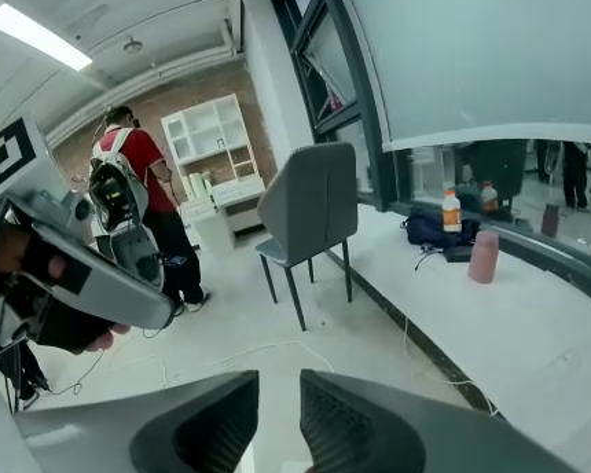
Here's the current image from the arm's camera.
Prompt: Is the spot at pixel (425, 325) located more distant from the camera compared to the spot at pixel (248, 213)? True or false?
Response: False.

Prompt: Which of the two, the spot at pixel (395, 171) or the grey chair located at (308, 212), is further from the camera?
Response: spot at pixel (395, 171)

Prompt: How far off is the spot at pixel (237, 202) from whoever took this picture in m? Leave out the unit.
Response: 2.90

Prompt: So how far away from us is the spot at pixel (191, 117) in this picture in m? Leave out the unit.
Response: 2.50

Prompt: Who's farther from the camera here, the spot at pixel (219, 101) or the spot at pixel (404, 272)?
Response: spot at pixel (219, 101)

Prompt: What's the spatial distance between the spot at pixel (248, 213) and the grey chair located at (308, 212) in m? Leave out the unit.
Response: 2.56

